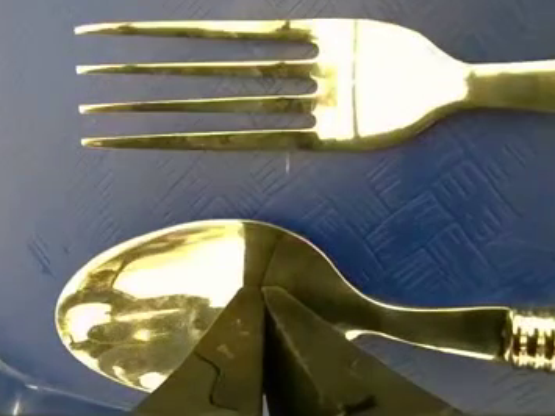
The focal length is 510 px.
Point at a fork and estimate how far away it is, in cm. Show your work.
Location: (391, 82)
Edges: (393, 25), (393, 143)
Size in pixels = 143 − 25 = 118 px
Actual size ≈ 2.1 cm
Distance from the camera = focal length × actual size / size in pixels = 510 × 2.1 / 118 = 9.1 cm
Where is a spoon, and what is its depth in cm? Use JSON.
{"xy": [144, 297], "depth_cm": 11.7}
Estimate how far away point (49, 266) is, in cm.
13.1
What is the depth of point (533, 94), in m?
0.088
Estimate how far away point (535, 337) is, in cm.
9.3
